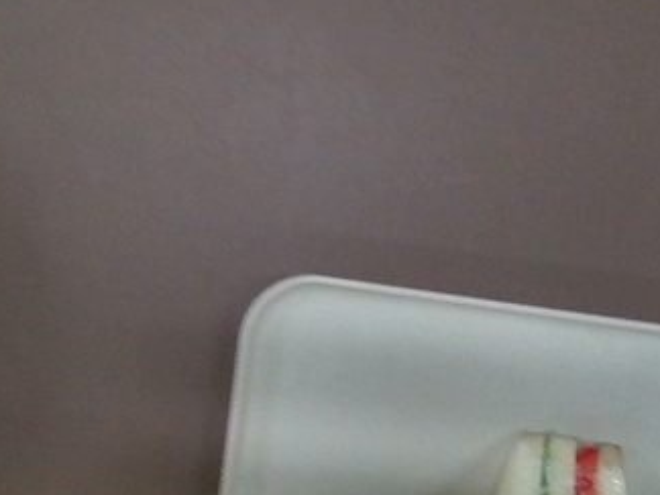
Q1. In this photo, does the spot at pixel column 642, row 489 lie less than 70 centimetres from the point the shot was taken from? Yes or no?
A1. Yes.

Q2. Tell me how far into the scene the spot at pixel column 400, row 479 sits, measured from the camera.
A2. Approximately 36.8 centimetres.

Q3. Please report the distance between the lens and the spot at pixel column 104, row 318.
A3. Approximately 37.4 centimetres.

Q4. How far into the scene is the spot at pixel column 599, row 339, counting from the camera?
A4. Approximately 36.0 centimetres.

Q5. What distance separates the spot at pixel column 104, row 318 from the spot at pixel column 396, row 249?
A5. Approximately 14.3 centimetres.

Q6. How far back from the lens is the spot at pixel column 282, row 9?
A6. Approximately 36.5 centimetres.

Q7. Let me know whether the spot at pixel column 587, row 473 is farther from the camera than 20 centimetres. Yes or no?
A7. Yes.

